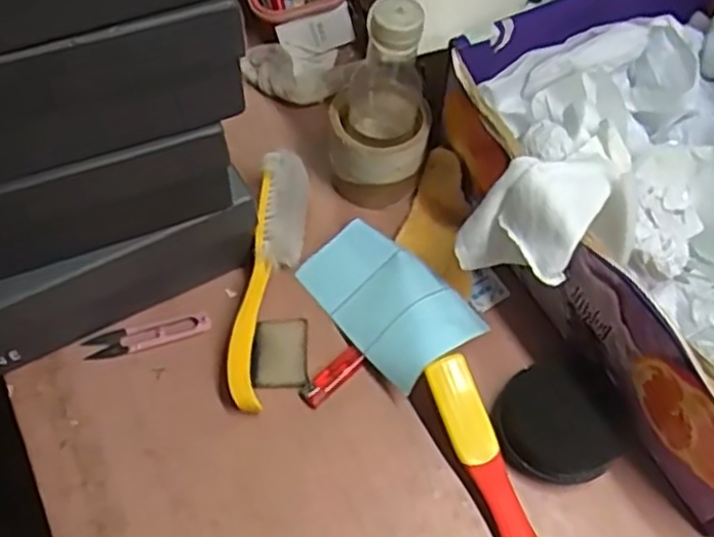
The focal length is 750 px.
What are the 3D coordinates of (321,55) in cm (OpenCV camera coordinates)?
(-3.8, -22.9, 80.5)

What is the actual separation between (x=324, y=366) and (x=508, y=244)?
17.7cm

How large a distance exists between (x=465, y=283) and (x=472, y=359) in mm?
84

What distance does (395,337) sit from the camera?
23.49 inches

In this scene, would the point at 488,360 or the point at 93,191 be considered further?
the point at 488,360

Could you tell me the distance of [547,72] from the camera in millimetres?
645

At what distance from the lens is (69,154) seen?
471 millimetres

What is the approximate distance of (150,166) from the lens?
19.62 inches

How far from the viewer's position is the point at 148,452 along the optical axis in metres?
0.57

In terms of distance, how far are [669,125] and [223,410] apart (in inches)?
17.42

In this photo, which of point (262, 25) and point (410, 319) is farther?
point (262, 25)

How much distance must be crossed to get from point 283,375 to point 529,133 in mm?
272

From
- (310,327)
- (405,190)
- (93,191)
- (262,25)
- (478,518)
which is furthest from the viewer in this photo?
(262,25)

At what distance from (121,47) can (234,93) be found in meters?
0.09

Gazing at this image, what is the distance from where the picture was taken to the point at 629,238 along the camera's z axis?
1.734ft

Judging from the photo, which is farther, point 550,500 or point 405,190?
point 405,190

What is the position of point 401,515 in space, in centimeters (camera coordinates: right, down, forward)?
(3.3, 18.3, 55.4)

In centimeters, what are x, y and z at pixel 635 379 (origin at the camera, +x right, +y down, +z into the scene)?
(20.1, 8.0, 53.9)

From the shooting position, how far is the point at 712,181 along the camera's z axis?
56.7 cm

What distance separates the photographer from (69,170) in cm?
48.1

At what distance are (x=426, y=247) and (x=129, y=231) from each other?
254 mm

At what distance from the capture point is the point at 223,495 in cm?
55.5

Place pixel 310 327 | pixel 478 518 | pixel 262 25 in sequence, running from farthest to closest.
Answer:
pixel 262 25 → pixel 310 327 → pixel 478 518
